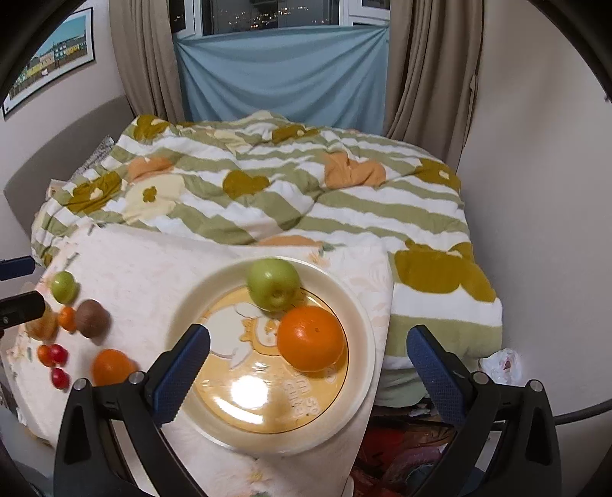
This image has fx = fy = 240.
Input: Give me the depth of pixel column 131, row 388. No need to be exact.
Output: 54 mm
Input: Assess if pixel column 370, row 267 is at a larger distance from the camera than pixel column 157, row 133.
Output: no
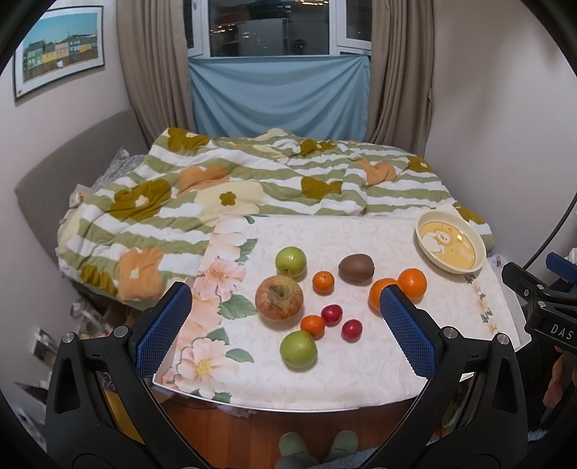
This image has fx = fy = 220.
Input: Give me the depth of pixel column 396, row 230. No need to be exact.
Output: 474 mm
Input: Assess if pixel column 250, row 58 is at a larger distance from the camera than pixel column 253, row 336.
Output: yes
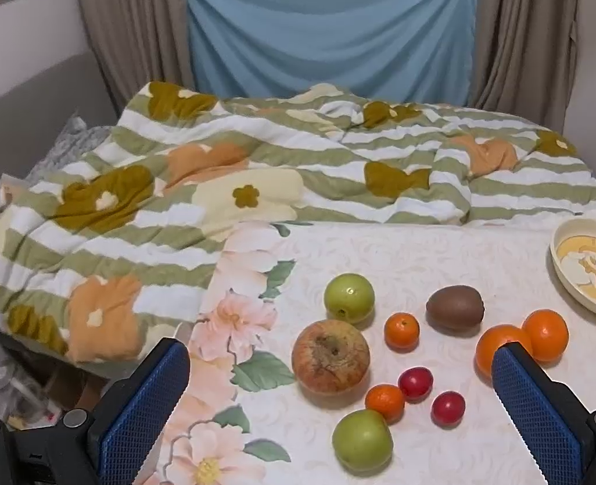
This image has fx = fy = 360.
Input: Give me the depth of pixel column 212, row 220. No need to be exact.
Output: 837 mm
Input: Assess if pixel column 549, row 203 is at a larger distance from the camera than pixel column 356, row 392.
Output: yes
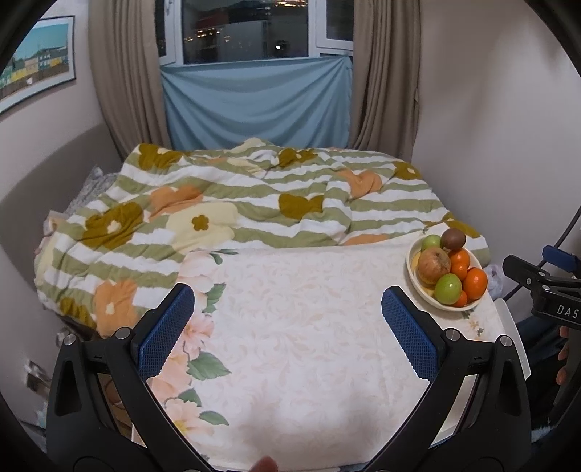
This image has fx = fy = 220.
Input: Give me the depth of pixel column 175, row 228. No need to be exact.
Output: 743 mm
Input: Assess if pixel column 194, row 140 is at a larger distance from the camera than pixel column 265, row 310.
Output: yes
